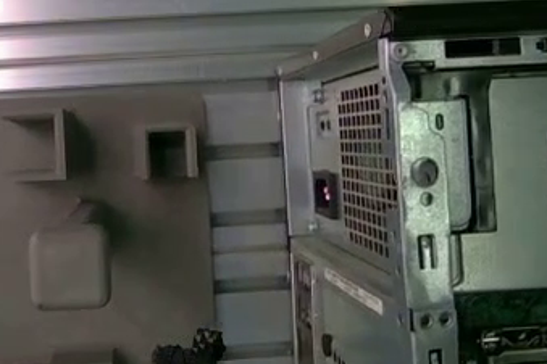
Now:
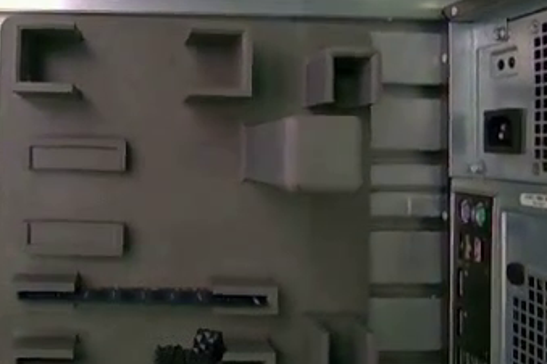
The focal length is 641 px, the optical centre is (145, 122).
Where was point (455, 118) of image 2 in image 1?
[293, 175]
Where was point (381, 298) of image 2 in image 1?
[231, 361]
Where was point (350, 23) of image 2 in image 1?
[184, 87]
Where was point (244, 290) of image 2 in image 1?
out of view
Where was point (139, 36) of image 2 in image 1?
out of view
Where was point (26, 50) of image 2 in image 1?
out of view
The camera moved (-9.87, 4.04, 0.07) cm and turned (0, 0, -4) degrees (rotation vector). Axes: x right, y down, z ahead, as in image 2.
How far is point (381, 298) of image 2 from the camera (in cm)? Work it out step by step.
Match in image 1: (231, 361)
Lens distortion: small
Without the rotation = (231, 361) rotated by (0, 0, 4) degrees = (214, 366)
Shift in x = 214 - 381 = -167 px
Pixels from centre = 214 - 145 = 69 px
Depth = (focal length * move right - pixels from centre * move ahead) / shift = (641 * (-9.87) - 69 * 0.07) / (-167) = (-6326.67 - 4.83) / (-167) = -6331.5 / (-167) = 37.9 cm
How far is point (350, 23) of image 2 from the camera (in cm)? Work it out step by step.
Match in image 1: (184, 87)
Lens distortion: small
Without the rotation = (184, 87) rotated by (0, 0, 4) degrees = (186, 90)
Shift in x = 186 - 350 = -164 px
Pixels from centre = 186 - 145 = 41 px
Depth = (focal length * move right - pixels from centre * move ahead) / shift = (641 * (-9.87) - 41 * 0.07) / (-164) = (-6326.67 - 2.87) / (-164) = -6329.54 / (-164) = 38.6 cm
